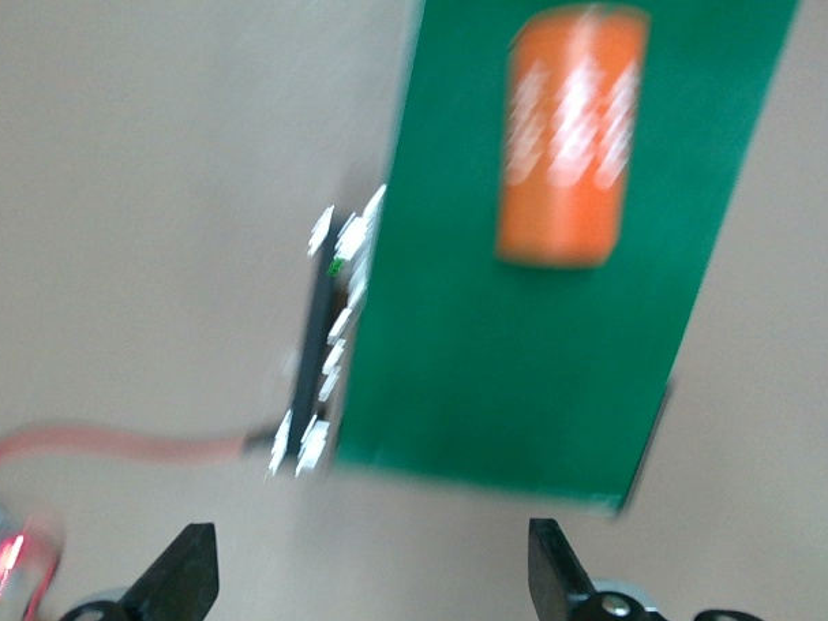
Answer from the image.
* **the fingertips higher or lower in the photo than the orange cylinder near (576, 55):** lower
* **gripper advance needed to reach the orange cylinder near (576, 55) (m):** 0.044
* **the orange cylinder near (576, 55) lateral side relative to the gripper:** right
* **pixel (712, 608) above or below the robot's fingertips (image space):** below
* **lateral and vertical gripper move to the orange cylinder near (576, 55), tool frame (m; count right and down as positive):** 0.072, -0.162
